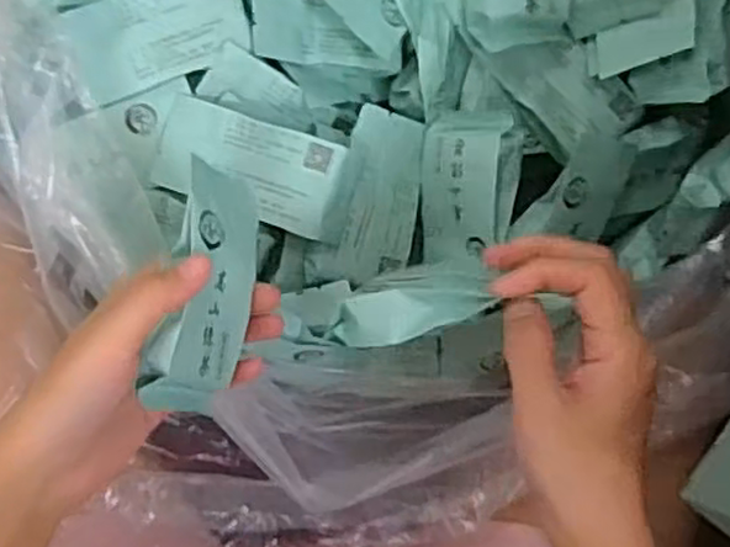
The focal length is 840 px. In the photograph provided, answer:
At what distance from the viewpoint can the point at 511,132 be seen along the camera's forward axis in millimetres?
481

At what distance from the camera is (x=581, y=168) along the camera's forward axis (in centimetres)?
48.4

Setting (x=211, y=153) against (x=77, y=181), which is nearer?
(x=77, y=181)

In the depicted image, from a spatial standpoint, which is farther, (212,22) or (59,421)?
(212,22)

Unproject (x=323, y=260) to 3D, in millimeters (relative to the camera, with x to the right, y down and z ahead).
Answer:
(-25, -8, 496)

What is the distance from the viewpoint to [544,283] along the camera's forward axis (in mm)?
350

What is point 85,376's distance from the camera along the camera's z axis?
13.24 inches

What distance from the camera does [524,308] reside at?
1.194 ft

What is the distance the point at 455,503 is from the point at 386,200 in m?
0.181

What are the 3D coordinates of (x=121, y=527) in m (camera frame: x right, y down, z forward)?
(-0.130, 0.136, 0.438)

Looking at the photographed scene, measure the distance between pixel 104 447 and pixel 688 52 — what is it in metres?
0.380

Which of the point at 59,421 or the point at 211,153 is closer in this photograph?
the point at 59,421

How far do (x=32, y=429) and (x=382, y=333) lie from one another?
0.156 m

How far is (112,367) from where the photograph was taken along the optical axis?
34.2 cm

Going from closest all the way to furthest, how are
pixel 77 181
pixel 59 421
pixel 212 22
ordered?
pixel 59 421, pixel 77 181, pixel 212 22

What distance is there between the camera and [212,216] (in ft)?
1.247

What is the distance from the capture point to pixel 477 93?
0.523 meters

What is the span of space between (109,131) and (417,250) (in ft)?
0.669

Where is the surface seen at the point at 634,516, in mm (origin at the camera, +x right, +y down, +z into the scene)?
(109, 99, 347)

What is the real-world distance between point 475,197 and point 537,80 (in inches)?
3.44

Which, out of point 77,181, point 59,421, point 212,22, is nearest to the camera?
point 59,421

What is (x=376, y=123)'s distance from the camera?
49.6 cm

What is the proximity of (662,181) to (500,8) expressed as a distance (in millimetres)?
159
